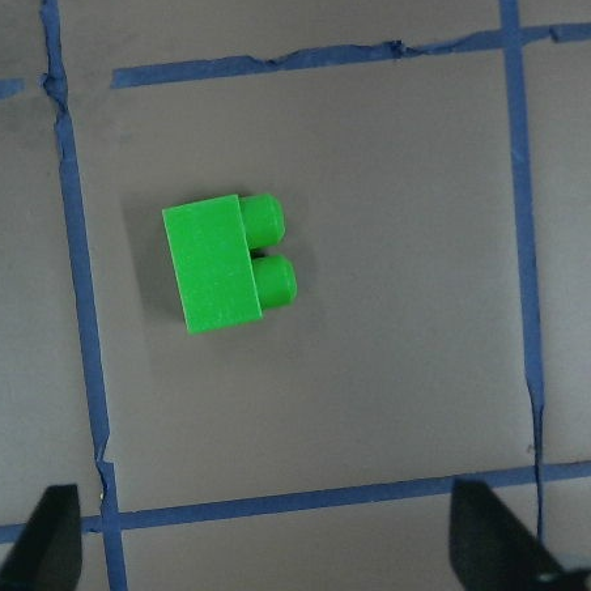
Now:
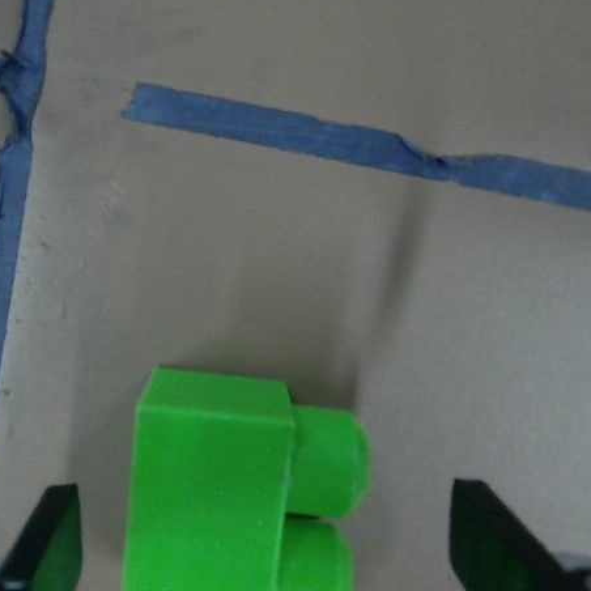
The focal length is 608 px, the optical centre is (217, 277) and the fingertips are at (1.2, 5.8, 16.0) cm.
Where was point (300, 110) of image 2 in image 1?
[196, 58]
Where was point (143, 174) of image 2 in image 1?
[130, 114]
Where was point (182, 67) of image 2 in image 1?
[132, 55]
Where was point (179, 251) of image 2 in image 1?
[160, 146]
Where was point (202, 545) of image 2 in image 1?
[214, 268]
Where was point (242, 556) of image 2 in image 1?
[234, 265]
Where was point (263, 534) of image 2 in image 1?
[240, 251]
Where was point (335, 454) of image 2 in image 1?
[262, 209]
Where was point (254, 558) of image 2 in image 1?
[239, 265]
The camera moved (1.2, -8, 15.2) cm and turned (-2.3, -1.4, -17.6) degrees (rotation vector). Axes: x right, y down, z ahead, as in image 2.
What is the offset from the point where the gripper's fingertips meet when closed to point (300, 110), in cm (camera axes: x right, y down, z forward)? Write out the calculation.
In image 1: (196, 58)
Lens distortion: small
With the camera's turn undone = (196, 58) rotated by (2.3, 1.4, 17.6) degrees = (282, 36)
Parallax in y = 36 - 110 = -74 px
Pixels from centre = 36 - 277 = -241 px
Depth = (focal length × move down - pixels from centre × move ahead) / parallax = (608 × (-8) - (-241) × 15.2) / (-74) = (-4864 - (-3663.2)) / (-74) = -1200.8 / (-74) = 16.2 cm
Right of the camera = (x - centre x) × depth / focal length = (300 - 217) × 16.2 / 608 = 2.2 cm
Down from the camera = (y - centre y) × depth / focal length = (110 - 277) × 16.2 / 608 = -4.4 cm
Offset = (right, down, depth) - fingertips = (2.2, -4.4, 16.2) - (1.2, 5.8, 16.0) = (1.0, -10.2, 0.2) cm
Is that point where the fingertips would close? no
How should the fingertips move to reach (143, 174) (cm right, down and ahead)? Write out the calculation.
In image 1: (130, 114)
Lens distortion: small
With the camera's turn undone = (130, 114) rotated by (2.3, 1.4, 17.6) degrees = (201, 72)
Parallax in y = 72 - 174 = -102 px
Pixels from centre = 72 - 277 = -205 px
Depth = (focal length × move down - pixels from centre × move ahead) / parallax = (608 × (-8) - (-205) × 15.2) / (-102) = (-4864 - (-3116)) / (-102) = -1748 / (-102) = 17.1 cm
Right of the camera = (x - centre x) × depth / focal length = (143 - 217) × 17.1 / 608 = -2.1 cm
Down from the camera = (y - centre y) × depth / focal length = (174 - 277) × 17.1 / 608 = -2.9 cm
Offset = (right, down, depth) - fingertips = (-2.1, -2.9, 17.1) - (1.2, 5.8, 16.0) = (-3.3, -8.7, 1.1) cm
Is that point where the fingertips would close? no
